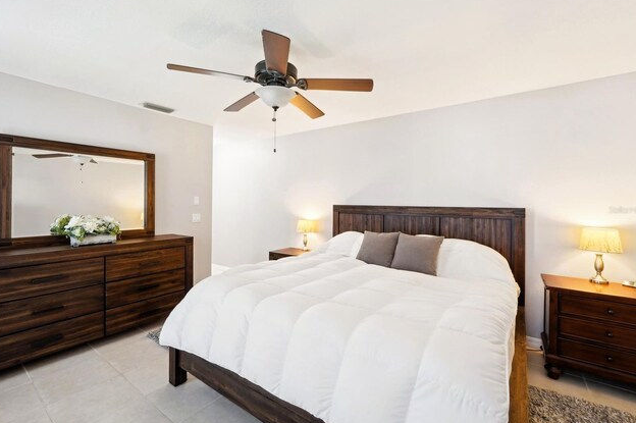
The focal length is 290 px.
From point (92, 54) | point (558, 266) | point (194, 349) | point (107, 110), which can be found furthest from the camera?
point (107, 110)

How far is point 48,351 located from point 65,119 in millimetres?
2154

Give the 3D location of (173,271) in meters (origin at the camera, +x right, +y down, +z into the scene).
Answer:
(-1.64, 0.68, 3.34)

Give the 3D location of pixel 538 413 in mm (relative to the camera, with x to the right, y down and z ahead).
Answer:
(1436, 1313, 1902)

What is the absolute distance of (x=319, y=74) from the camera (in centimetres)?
250

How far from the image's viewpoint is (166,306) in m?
3.28

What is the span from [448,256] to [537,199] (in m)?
1.06

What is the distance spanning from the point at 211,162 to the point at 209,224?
3.04 feet

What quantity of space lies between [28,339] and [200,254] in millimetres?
2011

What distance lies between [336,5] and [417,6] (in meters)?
0.46

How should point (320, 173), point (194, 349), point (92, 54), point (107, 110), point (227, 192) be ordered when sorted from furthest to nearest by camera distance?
point (227, 192) > point (320, 173) > point (107, 110) > point (92, 54) > point (194, 349)

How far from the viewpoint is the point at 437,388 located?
3.71 ft

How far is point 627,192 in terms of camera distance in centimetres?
245

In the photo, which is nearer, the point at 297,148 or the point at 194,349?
the point at 194,349

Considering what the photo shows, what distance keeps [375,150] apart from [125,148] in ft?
9.91

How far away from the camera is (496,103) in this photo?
3017 mm

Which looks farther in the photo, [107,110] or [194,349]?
[107,110]

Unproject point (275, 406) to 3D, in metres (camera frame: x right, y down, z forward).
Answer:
(-0.23, 1.04, 1.57)

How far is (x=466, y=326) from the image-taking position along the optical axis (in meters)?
1.40

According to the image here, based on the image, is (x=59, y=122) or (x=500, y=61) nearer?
(x=500, y=61)

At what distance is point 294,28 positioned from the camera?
1.86 meters

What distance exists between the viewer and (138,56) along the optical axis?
7.47ft

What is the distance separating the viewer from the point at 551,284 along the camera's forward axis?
2385 millimetres
